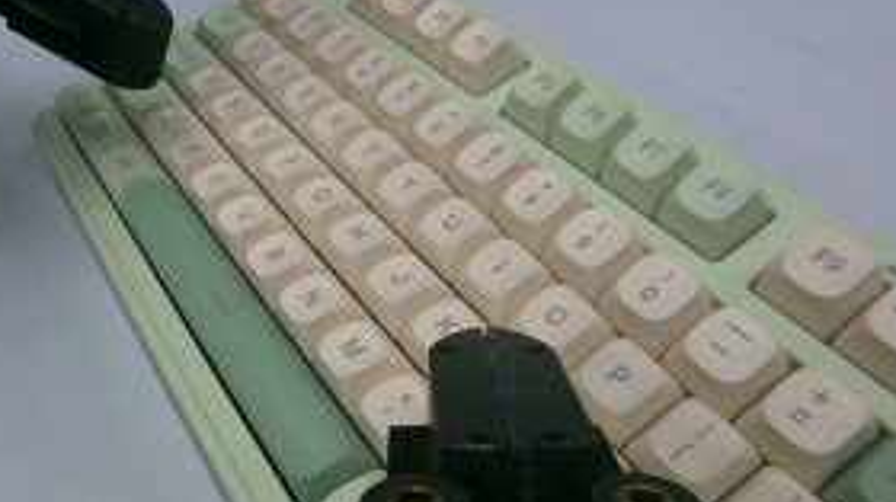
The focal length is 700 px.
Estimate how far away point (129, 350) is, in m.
0.203
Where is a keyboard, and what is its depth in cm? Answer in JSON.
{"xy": [376, 183], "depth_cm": 18.5}
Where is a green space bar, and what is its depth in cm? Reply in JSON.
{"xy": [318, 452], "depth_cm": 14.1}
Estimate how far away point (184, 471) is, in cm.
17.6
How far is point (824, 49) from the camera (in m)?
0.232
